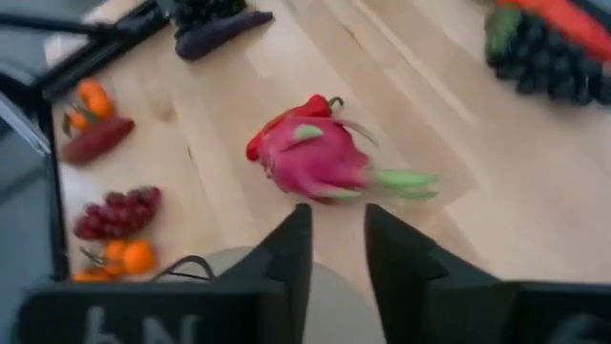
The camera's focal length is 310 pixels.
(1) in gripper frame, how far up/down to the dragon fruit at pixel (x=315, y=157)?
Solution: down 4.0 cm
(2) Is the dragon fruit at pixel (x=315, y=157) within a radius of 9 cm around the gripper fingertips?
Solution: nope
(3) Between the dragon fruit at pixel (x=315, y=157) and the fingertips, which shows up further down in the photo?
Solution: the fingertips
